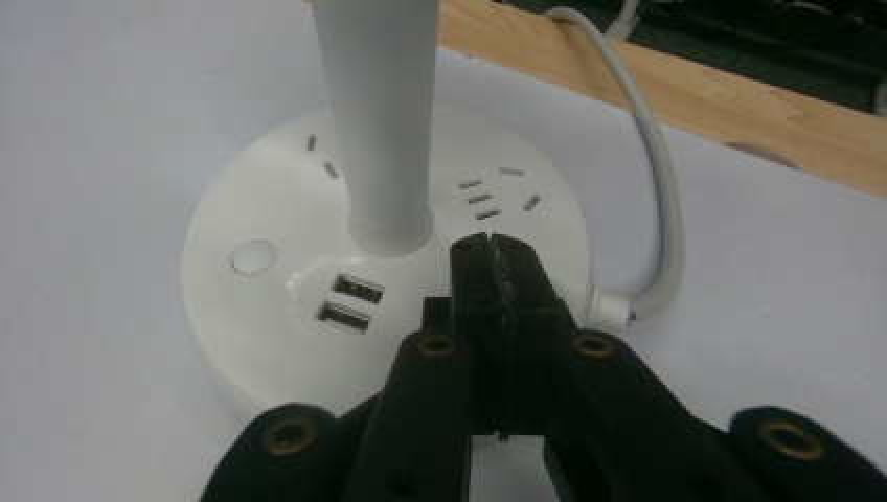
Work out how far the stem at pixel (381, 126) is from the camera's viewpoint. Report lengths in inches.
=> 3.6 inches
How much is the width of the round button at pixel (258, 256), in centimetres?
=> 1.2 centimetres
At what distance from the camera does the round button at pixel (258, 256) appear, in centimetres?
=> 12.3 centimetres
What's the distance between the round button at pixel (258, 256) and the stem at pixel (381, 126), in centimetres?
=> 5.5 centimetres
